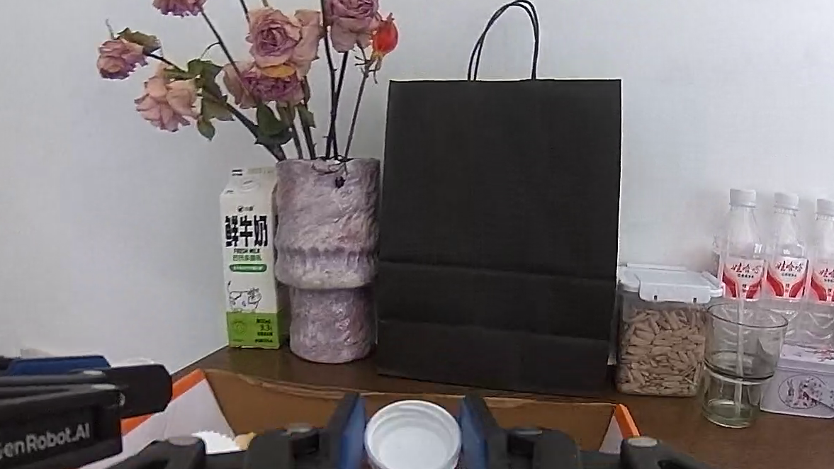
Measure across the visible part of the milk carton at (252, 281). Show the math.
Real size ≈ 23.4 cm
Endpoints: (244, 168), (258, 347)
Size in pixels = √((258 − 244)² + (347 − 168)²) = 180 px
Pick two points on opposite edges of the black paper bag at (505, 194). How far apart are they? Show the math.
Real size ≈ 24.7 cm
Endpoints: (382, 187), (618, 201)
Size in pixels = √((618 − 382)² + (201 − 187)²) = 236 px
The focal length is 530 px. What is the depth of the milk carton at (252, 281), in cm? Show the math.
Distance from the camera = focal length × real size / size in pixels = 530 × 23.4 / 180 = 68.9 cm
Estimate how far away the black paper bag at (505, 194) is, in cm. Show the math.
Distance from the camera = focal length × real size / size in pixels = 530 × 24.7 / 236 = 55.5 cm
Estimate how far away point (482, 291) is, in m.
0.549
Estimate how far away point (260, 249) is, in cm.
64.5
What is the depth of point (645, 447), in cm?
8.6
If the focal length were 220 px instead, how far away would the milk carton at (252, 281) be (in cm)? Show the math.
Distance from the camera = focal length × real size / size in pixels = 220 × 23.4 / 180 = 28.6 cm
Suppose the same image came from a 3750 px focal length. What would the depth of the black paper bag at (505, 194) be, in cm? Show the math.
Distance from the camera = focal length × real size / size in pixels = 3750 × 24.7 / 236 = 392.5 cm
